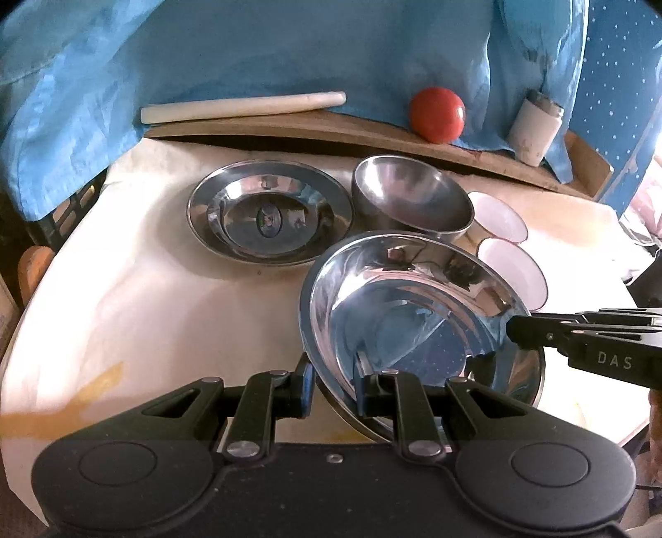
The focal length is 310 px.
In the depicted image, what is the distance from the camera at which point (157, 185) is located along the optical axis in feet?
0.996

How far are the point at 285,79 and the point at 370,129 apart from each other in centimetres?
12.3

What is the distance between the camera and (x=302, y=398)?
96 millimetres

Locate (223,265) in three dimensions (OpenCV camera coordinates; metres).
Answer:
(-0.094, -0.017, 0.257)

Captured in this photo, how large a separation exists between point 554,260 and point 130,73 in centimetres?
56.8

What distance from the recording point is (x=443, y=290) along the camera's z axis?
22.4cm

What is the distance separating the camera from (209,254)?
262 mm

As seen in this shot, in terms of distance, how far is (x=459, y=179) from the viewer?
0.405 meters

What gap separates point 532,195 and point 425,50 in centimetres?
26.3

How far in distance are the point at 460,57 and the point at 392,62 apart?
8.8 centimetres

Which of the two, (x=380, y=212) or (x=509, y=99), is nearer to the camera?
(x=380, y=212)

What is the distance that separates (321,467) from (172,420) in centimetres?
4.0

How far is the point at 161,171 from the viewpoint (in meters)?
0.306

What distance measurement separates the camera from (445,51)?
279 mm

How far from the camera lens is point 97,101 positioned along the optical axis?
19.2 centimetres

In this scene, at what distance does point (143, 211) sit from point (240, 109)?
5.97 inches

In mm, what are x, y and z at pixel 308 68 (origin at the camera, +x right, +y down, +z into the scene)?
(-28, -263, 310)

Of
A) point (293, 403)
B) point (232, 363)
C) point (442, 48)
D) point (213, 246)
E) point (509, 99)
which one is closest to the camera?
point (293, 403)

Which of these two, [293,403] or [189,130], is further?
[189,130]

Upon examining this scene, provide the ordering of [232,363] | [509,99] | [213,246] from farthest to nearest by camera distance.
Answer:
[509,99], [213,246], [232,363]

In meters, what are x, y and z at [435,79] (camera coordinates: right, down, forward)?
(0.133, -0.263, 0.317)

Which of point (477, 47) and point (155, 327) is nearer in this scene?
point (155, 327)

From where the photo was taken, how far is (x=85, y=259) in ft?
0.651
